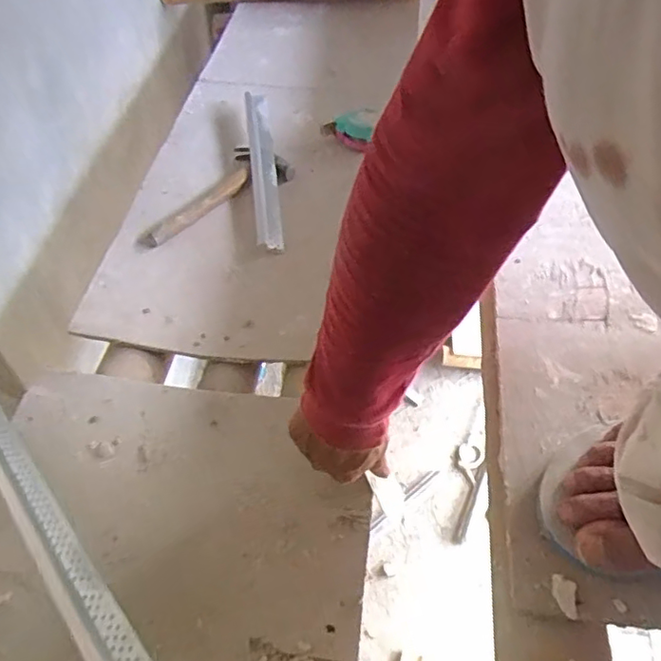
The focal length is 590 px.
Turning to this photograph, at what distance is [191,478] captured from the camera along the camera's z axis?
0.631 metres

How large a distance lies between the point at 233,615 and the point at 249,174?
67.1 cm

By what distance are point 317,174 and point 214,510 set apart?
585 mm

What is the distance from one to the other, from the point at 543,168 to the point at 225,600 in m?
0.465

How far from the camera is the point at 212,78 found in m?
1.177

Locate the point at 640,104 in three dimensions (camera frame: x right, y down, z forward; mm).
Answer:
(59, -43, 111)

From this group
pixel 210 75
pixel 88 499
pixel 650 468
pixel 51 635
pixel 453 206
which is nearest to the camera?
pixel 650 468

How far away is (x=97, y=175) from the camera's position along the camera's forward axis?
1.360 meters

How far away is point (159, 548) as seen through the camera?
1.894 feet

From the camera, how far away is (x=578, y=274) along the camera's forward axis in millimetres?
547

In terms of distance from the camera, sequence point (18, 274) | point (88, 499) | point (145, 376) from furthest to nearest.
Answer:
point (18, 274), point (145, 376), point (88, 499)

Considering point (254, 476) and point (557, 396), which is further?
point (254, 476)

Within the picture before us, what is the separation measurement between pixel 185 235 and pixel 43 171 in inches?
13.76

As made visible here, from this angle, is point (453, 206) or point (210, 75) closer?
point (453, 206)

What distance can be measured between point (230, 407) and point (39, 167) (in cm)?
61.3

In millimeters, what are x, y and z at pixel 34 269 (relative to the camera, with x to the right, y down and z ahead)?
(-504, -104, 997)

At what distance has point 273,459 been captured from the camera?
647mm

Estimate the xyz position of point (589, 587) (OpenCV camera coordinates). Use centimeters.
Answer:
(16.5, 16.3, 37.3)

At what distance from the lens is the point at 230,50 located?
126.8 cm

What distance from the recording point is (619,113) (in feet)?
0.385

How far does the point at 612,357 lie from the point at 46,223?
0.972 metres

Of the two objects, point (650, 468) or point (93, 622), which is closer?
point (650, 468)

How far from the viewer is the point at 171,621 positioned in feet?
1.727
